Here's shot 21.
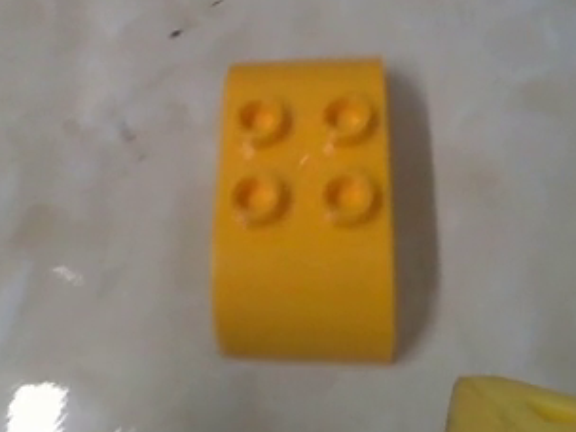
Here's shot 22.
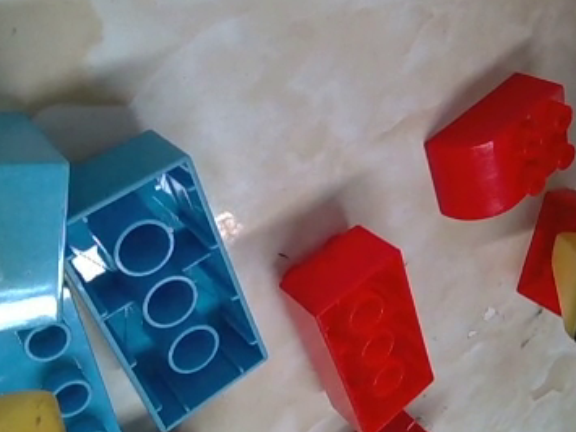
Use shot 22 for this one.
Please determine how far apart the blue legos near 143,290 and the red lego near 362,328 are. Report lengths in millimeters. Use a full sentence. A string stretched from the blue legos near 143,290 to the red lego near 362,328 would measure 73 millimetres.
